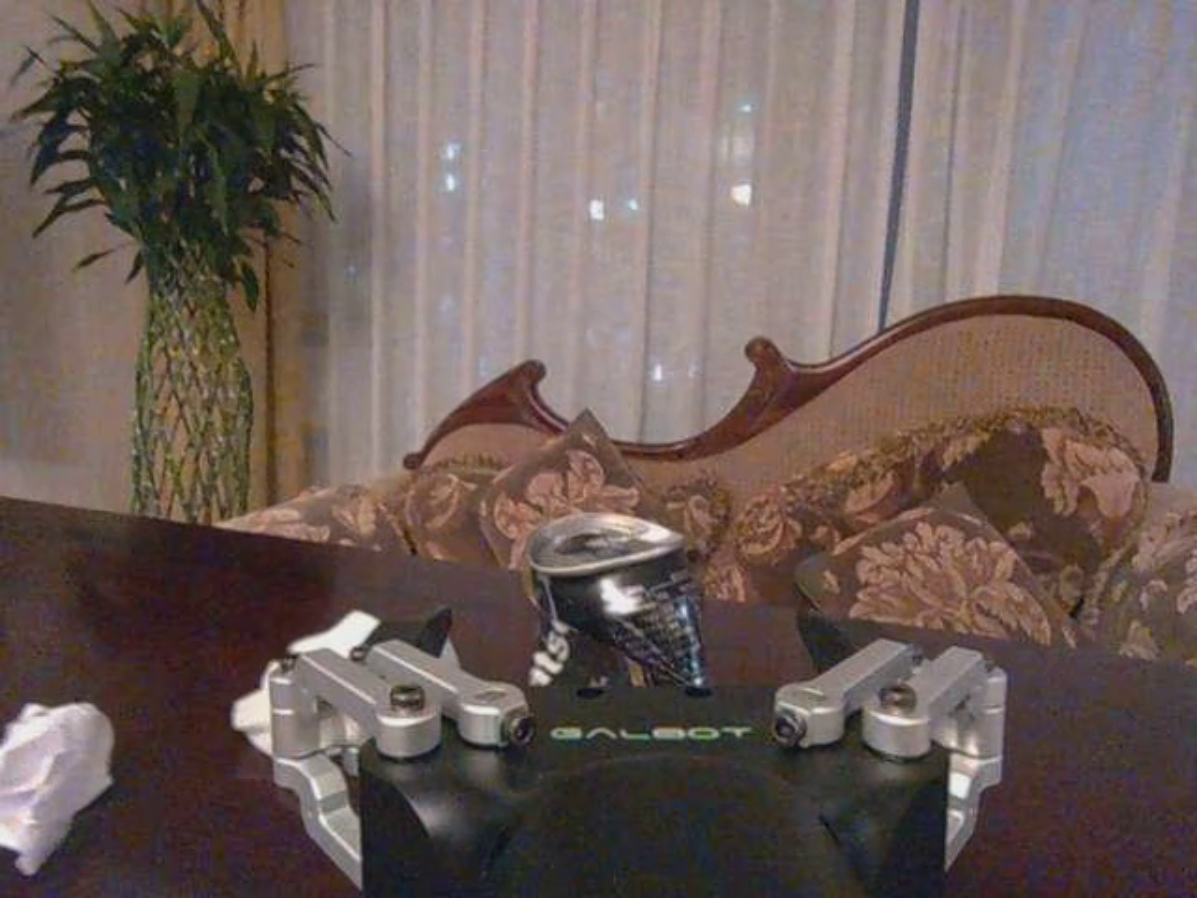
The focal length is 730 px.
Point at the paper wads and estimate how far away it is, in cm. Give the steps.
Pixel: (47, 775)
Edge pixels: (57, 708), (57, 846)
Apparent size = 846 - 708 = 138 px
Physical size: about 4.8 cm
Depth = focal length * physical size / apparent size = 730 * 4.8 / 138 = 25.4 cm
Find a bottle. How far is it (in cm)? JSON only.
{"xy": [618, 595], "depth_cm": 23.3}
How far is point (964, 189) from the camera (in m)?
2.090
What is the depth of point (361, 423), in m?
2.724
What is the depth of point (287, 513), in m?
1.512
